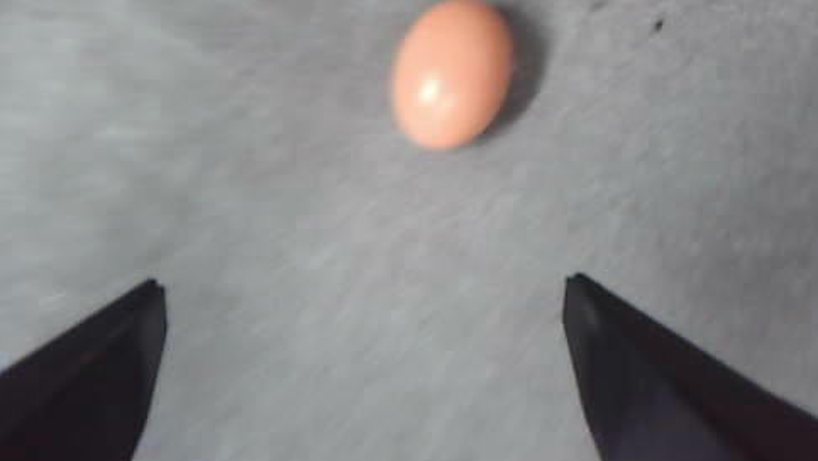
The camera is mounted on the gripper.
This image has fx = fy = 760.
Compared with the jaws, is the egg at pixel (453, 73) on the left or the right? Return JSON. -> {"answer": "right"}
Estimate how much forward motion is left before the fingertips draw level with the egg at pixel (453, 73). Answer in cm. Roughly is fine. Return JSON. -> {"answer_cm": 16}
